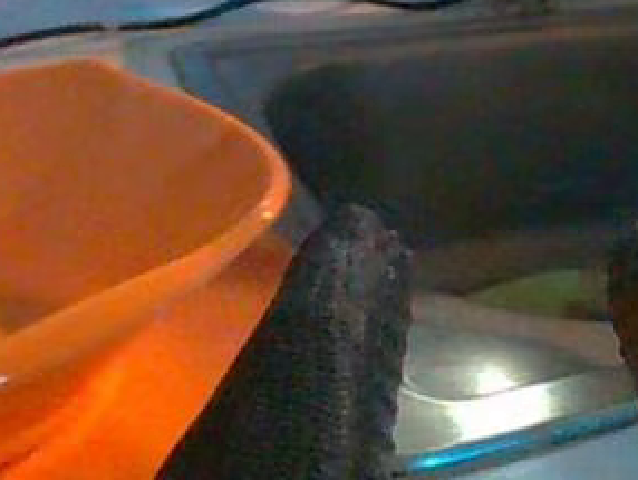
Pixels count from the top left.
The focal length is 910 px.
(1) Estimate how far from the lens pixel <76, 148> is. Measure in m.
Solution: 0.292 m
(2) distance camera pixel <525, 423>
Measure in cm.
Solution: 22.6 cm
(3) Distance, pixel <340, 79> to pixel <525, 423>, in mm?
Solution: 365 mm
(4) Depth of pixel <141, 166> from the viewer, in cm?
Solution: 28.0 cm
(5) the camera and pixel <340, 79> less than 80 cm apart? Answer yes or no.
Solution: Yes
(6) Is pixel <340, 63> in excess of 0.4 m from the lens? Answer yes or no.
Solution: Yes
